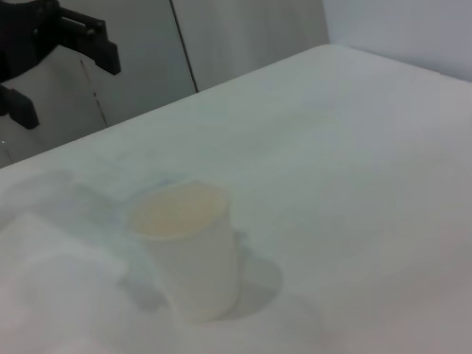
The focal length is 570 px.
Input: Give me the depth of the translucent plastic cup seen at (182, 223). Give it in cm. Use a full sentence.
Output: The depth of the translucent plastic cup seen at (182, 223) is 42.3 centimeters.
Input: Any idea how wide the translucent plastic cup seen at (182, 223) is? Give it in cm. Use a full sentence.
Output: The translucent plastic cup seen at (182, 223) is roughly 5.8 centimeters across.
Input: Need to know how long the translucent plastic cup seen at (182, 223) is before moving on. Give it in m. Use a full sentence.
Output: The longest measurement of the translucent plastic cup seen at (182, 223) is around 0.098 meters.
